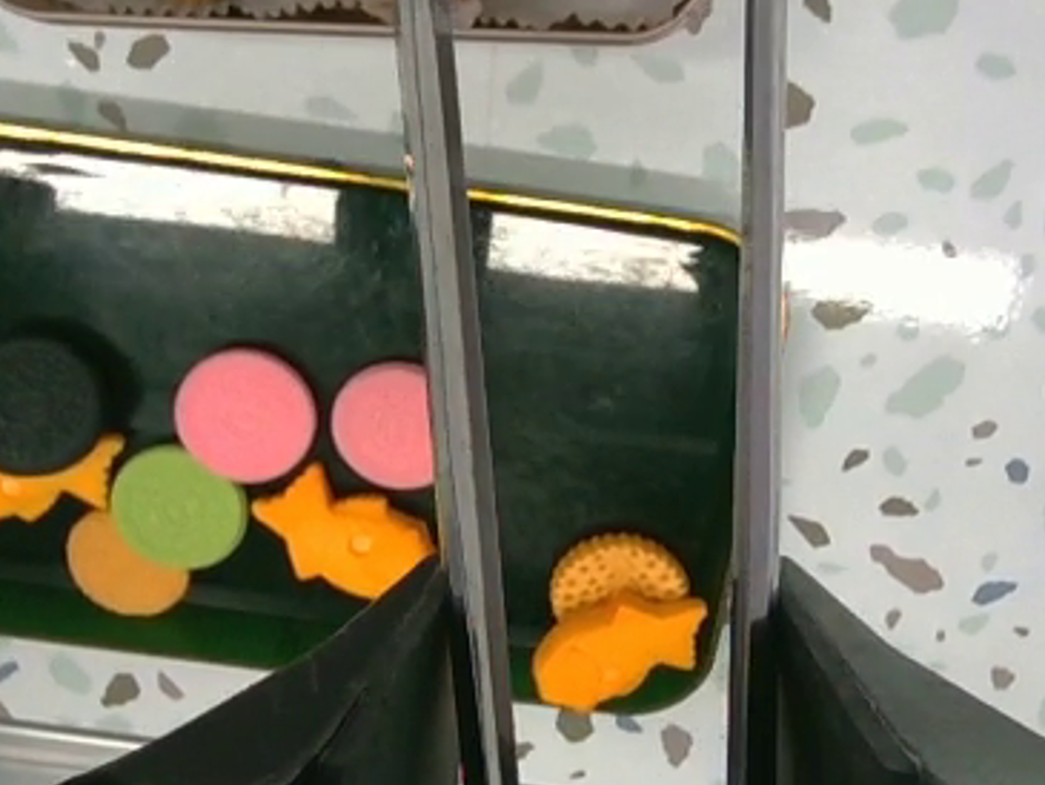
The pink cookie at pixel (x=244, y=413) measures 4 centimeters across.
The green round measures 4 centimeters across.
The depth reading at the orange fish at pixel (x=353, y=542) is 38 centimeters.
